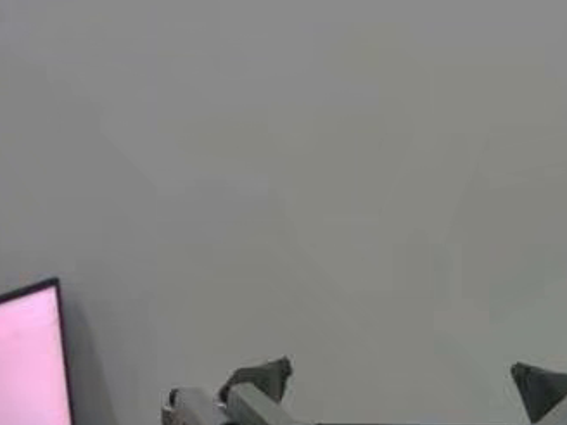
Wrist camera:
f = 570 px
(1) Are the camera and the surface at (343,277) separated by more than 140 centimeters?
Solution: no
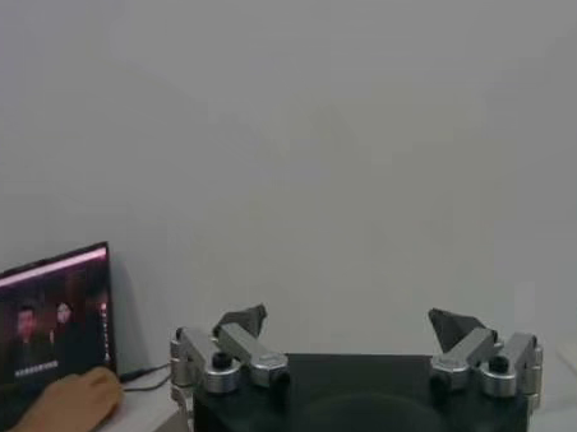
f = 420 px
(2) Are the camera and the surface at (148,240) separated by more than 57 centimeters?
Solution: yes
